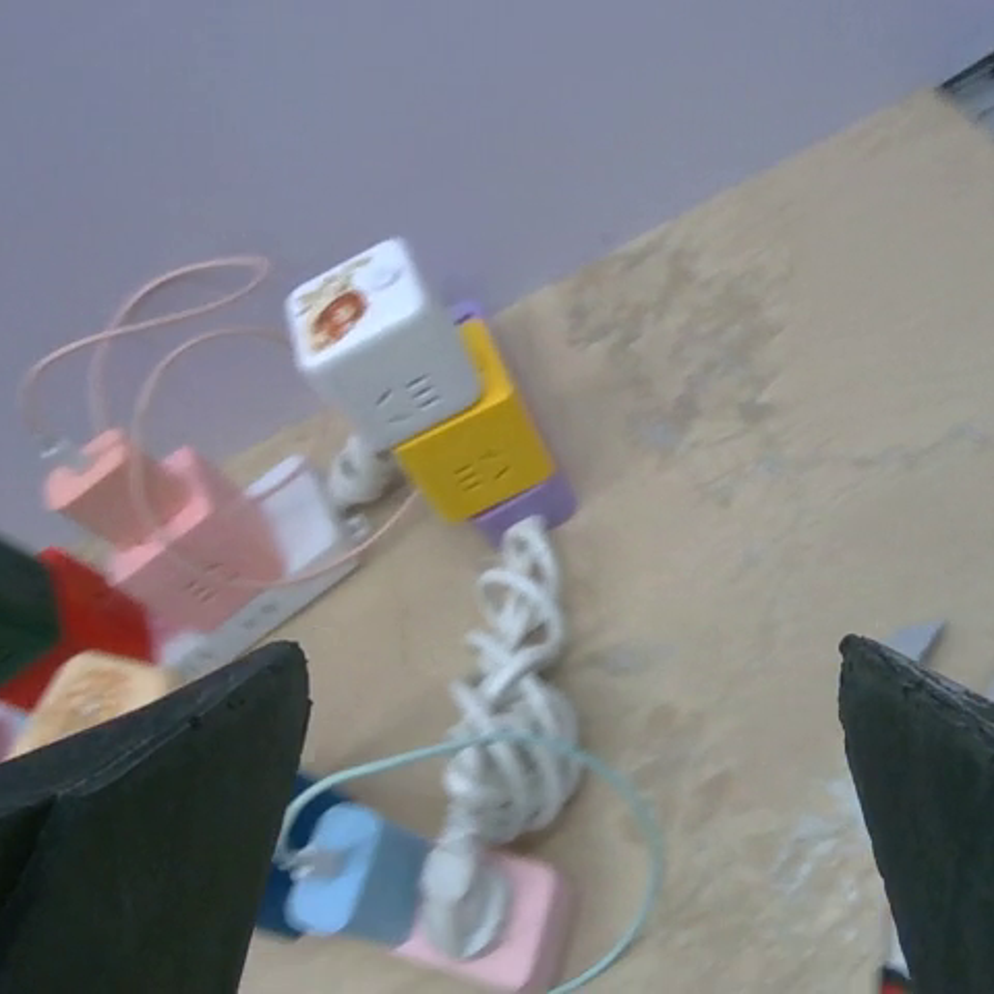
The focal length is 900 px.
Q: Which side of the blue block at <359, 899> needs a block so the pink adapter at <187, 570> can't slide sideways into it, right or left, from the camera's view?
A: Left.
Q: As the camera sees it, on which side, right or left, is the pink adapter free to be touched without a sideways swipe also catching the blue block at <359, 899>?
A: Left.
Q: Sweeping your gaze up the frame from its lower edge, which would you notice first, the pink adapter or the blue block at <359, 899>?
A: The blue block.
